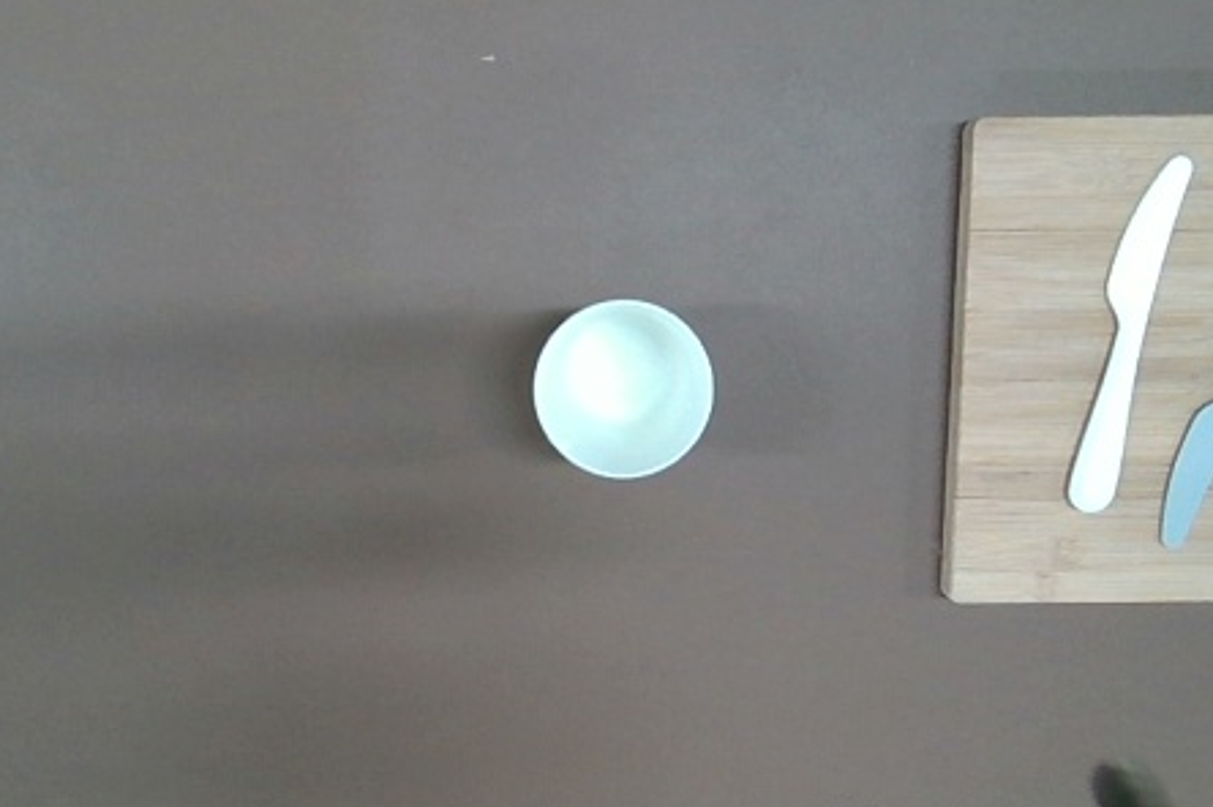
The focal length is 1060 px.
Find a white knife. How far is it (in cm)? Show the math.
Position in the image: (1135, 273)
Opposite edges: (1082, 508), (1164, 166)
Apparent span = √((1164 - 1082)² + (508 - 166)²) = 352 px
Physical span ≈ 16.8 cm
Depth = focal length · physical span / apparent span = 1060 · 16.8 / 352 = 50.6 cm
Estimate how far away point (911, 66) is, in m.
0.502
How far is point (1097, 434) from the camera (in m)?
0.516
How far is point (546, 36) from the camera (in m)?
0.501
